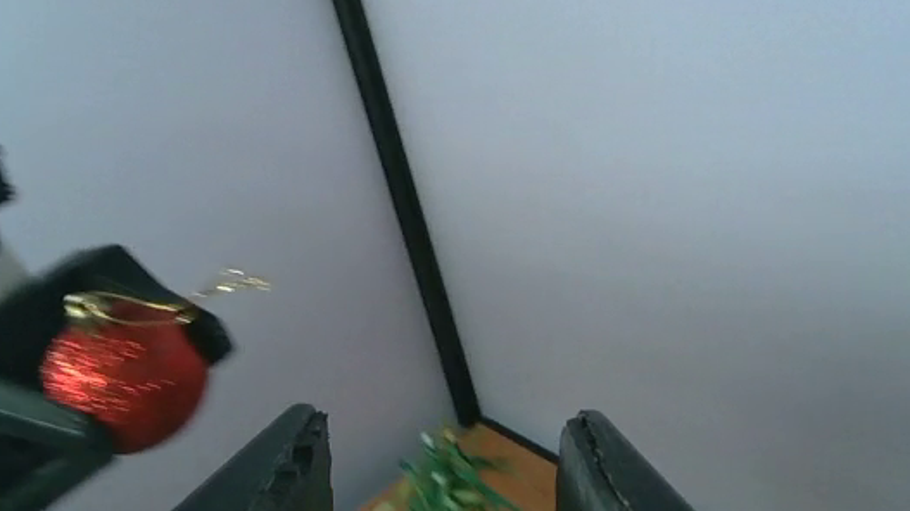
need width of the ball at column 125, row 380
4.9cm
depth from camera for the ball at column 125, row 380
20.0cm
